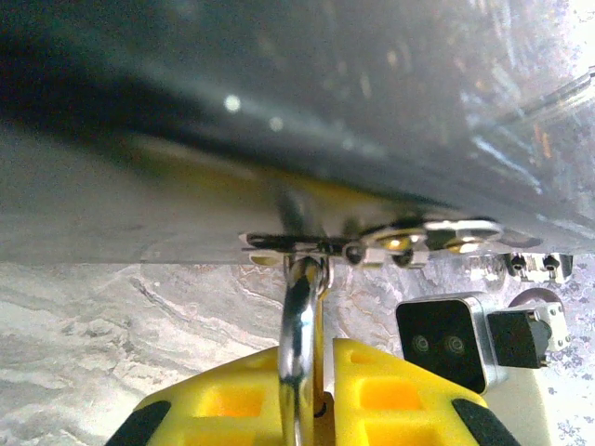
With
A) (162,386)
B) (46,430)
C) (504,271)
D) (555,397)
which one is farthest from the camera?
(555,397)

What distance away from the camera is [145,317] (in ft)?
0.392

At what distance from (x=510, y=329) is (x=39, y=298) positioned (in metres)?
0.171

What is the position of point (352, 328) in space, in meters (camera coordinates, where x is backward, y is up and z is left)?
(-0.206, -0.059, -0.029)

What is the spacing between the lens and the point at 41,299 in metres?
0.099

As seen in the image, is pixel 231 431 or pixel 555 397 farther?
pixel 555 397

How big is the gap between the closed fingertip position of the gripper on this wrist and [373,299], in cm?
13.8

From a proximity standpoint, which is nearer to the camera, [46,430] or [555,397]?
[46,430]

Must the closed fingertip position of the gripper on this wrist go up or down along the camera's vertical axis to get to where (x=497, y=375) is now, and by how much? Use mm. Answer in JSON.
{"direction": "down", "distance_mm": 31}

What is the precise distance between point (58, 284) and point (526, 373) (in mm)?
176

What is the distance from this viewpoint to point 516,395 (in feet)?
0.500

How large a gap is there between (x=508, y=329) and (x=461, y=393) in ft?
0.363

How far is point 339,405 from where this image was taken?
5.9 centimetres

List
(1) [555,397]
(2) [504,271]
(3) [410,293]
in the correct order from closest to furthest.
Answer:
(3) [410,293] < (2) [504,271] < (1) [555,397]

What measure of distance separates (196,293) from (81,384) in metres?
0.044

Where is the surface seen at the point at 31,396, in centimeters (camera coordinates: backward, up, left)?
(-9.6, -4.6, 7.2)

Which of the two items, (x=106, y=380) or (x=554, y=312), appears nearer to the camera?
(x=106, y=380)

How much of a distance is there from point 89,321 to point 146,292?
0.061 feet

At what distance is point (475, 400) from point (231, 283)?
10.3cm

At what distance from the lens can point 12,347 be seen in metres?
0.094

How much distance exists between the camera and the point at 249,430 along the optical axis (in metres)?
0.055

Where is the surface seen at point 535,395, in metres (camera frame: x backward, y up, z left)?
(-0.149, -0.071, -0.096)

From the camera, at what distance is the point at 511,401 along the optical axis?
6.03 inches

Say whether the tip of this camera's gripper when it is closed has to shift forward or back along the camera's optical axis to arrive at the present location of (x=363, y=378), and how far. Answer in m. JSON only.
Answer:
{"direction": "back", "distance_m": 0.024}

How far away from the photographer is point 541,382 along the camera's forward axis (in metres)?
0.151

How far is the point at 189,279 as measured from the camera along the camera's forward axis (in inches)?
5.20

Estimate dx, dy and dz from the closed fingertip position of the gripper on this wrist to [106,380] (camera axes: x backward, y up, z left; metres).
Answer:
(-0.017, -0.013, 0.061)
